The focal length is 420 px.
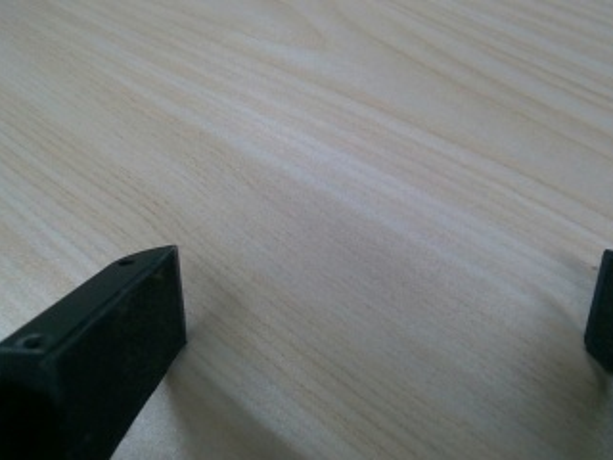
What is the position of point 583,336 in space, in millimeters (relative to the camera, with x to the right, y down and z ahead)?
(65, 25, 92)

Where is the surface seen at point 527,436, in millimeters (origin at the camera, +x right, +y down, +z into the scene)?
(47, 44, 84)

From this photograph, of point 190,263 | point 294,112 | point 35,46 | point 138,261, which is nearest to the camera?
point 138,261

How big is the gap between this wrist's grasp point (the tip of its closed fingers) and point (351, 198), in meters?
0.017

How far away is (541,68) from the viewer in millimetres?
131

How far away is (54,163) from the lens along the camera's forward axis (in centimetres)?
12.8

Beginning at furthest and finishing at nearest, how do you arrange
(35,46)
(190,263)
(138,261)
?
(35,46)
(190,263)
(138,261)

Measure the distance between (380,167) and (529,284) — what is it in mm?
50

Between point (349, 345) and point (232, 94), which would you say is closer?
point (349, 345)

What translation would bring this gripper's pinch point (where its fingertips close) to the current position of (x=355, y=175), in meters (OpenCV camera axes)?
(-0.005, -0.022, 0.006)

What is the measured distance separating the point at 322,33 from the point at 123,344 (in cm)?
12.1

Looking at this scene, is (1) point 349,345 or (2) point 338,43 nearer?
(1) point 349,345

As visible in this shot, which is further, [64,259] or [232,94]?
[232,94]

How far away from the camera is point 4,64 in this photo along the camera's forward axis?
149 mm

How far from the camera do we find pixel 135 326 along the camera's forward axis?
71mm

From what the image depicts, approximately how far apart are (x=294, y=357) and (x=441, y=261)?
43 mm

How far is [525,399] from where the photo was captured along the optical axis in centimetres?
8.7

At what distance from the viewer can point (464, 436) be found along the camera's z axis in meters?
0.085

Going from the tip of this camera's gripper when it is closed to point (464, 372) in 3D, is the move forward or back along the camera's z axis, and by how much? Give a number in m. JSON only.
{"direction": "back", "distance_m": 0.020}

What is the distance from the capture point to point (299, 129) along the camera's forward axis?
126 millimetres

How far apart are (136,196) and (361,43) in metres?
0.088

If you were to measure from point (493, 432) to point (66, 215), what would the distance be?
120mm

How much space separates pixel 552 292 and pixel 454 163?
4.3 cm

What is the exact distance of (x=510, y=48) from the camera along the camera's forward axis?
0.136 meters

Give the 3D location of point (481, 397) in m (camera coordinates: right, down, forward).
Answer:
(0.039, 0.037, 0.088)

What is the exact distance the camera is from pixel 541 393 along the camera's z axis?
8.7 cm

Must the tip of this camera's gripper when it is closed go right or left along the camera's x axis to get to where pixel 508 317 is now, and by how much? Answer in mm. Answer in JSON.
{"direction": "right", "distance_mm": 30}
